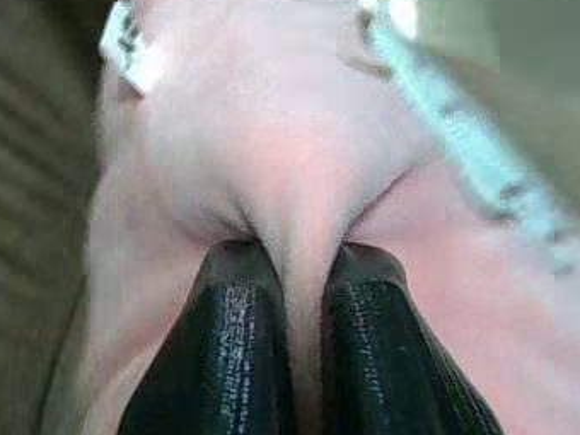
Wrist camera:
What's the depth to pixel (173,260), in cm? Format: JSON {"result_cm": 11.4}
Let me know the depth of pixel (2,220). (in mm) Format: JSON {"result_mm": 515}
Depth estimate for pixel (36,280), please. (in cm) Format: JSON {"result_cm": 54.3}
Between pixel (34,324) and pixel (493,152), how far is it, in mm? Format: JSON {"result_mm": 474}
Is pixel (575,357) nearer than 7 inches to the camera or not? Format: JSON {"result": true}
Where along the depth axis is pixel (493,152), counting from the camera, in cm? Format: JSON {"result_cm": 14.1}
